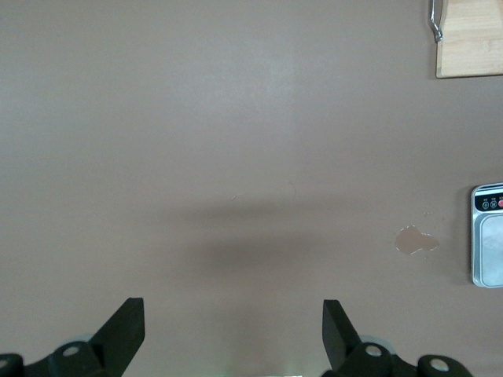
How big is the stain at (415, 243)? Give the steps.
Real size ≈ 6.7 cm
Edge pixels: (399, 233), (427, 250)
Size in the image = √((427 - 399)² + (250 - 233)²) = 33 px
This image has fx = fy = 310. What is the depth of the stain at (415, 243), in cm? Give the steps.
Depth = focal length · real size / size in the image = 310 · 6.7 / 33 = 62.9 cm
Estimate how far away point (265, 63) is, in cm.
54.1
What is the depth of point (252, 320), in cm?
63.1
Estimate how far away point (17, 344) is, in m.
0.646
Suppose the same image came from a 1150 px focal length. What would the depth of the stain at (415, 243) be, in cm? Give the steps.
Depth = focal length · real size / size in the image = 1150 · 6.7 / 33 = 233.5 cm
